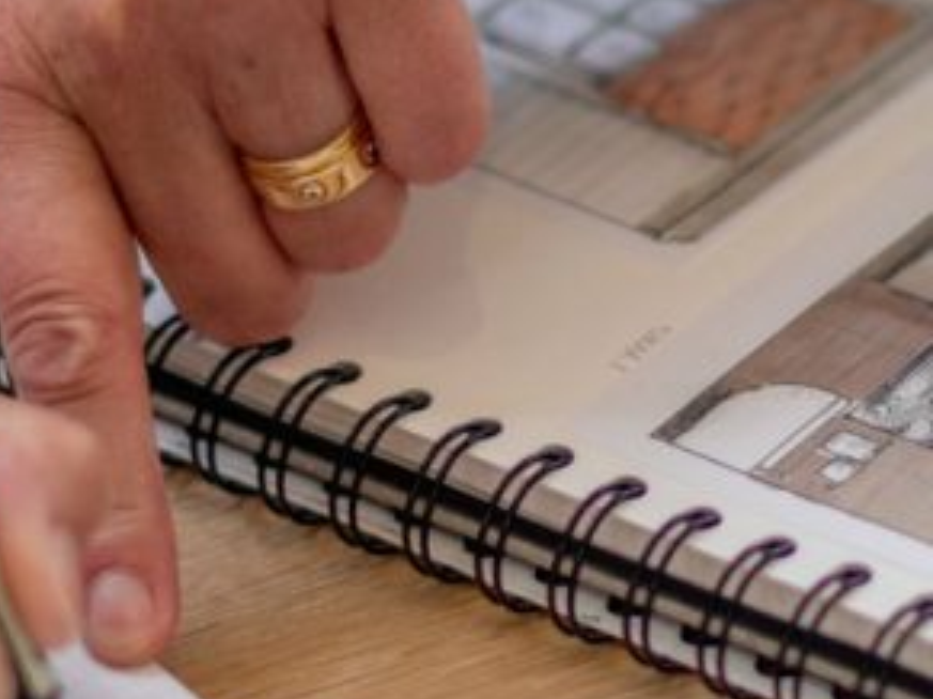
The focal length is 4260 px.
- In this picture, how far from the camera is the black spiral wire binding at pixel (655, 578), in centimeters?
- about 58.6 centimeters
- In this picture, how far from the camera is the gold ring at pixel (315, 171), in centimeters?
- about 63.2 centimeters
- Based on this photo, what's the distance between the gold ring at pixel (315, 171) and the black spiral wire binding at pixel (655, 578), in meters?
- about 0.087 meters
